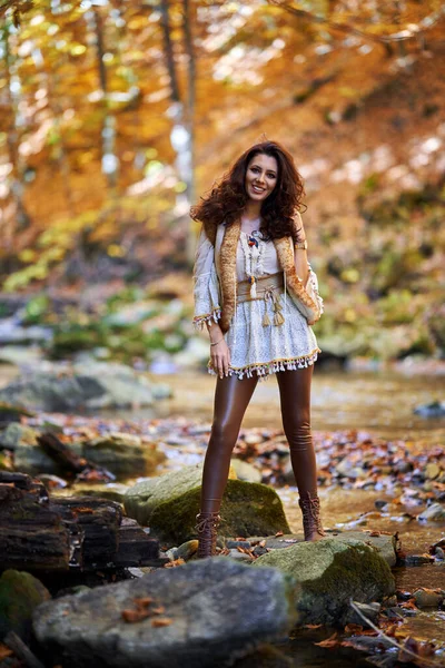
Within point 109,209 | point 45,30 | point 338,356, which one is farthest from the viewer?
point 109,209

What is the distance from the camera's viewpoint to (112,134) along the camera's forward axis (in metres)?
28.4

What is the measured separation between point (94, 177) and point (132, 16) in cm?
1096

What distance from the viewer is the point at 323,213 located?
945 inches

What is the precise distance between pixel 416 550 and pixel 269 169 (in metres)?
2.36

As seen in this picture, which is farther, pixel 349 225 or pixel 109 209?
pixel 109 209

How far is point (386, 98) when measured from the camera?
961 inches

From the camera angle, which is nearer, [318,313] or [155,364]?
[318,313]

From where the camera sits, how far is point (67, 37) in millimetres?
9375

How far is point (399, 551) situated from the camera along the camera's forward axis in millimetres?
4500

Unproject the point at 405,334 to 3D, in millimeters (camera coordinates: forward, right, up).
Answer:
(17953, 4095, -12)

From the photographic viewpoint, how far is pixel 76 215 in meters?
28.0

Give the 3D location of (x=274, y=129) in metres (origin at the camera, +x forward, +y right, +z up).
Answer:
(26.25, 1.69, 6.68)

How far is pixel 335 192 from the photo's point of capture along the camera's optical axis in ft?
78.9

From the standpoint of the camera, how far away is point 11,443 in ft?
24.8

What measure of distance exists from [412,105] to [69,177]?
486 inches

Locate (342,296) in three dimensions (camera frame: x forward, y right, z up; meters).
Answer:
(20.45, 3.05, 0.95)

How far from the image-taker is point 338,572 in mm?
3643

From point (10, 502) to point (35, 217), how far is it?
29.1 meters

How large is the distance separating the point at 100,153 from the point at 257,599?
28.8 metres

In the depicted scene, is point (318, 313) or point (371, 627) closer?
point (371, 627)

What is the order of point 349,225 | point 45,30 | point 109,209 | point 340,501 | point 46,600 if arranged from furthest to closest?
1. point 109,209
2. point 349,225
3. point 45,30
4. point 340,501
5. point 46,600

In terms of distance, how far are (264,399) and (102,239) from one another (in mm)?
17908
